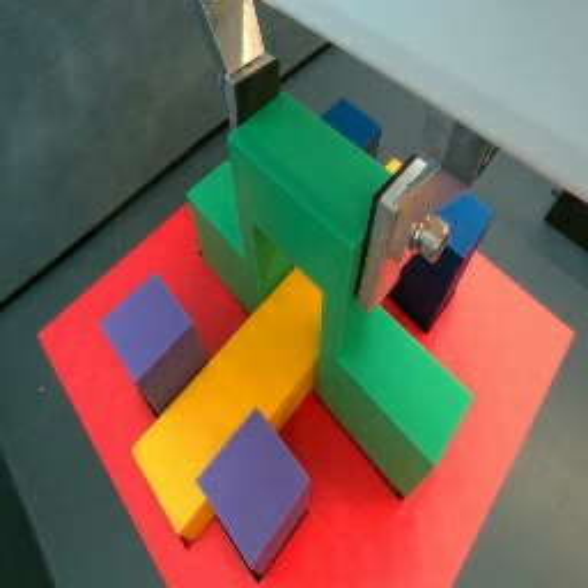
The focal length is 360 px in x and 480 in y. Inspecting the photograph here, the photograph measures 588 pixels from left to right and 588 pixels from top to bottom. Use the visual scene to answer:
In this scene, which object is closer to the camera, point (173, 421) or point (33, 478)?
point (173, 421)

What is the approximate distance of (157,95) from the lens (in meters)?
0.33

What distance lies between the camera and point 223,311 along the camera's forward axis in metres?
0.22

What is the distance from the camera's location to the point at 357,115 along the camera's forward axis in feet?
0.68

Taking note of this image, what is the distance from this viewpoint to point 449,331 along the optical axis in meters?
0.21

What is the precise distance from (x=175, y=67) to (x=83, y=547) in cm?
30.1

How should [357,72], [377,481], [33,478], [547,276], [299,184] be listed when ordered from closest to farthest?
[299,184] → [377,481] → [33,478] → [547,276] → [357,72]

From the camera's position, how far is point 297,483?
0.421ft

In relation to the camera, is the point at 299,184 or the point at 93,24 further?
the point at 93,24

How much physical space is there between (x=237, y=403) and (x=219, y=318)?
2.40 inches

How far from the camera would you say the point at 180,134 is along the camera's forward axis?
0.34 m

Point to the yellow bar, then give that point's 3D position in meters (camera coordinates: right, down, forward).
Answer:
(240, 389), at (-0.022, 0.033, 0.171)

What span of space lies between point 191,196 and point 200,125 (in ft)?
0.56

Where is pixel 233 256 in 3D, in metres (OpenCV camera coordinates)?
(-0.029, -0.017, 0.196)

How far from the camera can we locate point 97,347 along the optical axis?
0.21 m

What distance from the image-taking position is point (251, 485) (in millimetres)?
128

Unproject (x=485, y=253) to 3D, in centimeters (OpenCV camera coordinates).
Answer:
(16.8, -2.7, 30.3)

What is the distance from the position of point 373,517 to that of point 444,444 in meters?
0.05
